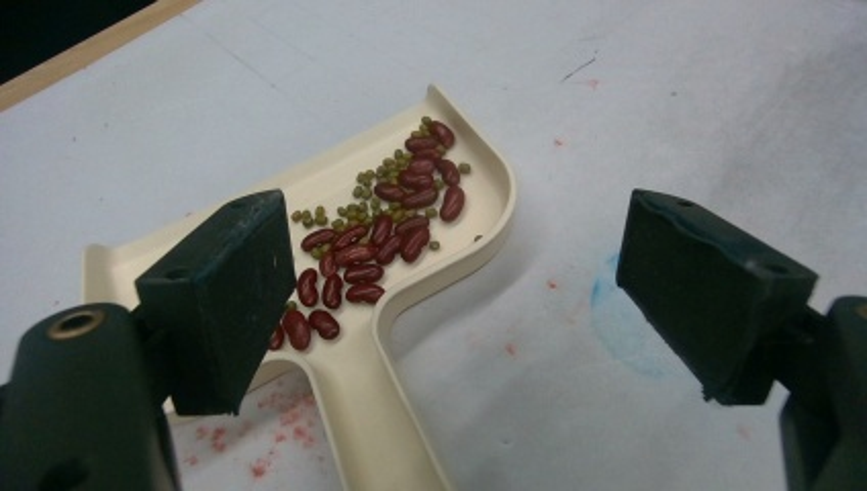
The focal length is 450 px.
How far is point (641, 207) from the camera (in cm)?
9.3
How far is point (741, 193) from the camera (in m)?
0.171
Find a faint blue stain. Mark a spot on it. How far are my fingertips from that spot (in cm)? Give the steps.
Where the fingertips would meet: at (453, 226), depth ≈ 10.8 cm
Faint blue stain: at (624, 332), depth ≈ 15.0 cm
Ahead = object depth - fingertip depth = 15.0 - 10.8 = 4.2 cm
Right of the fingertips ≈ 6.0 cm
Down from the fingertips ≈ 3.4 cm
Total distance = √(ahead² + right² + down²) = √(4.2² + 6.0² + 3.4²) = 8.1 cm
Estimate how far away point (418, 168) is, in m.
0.200
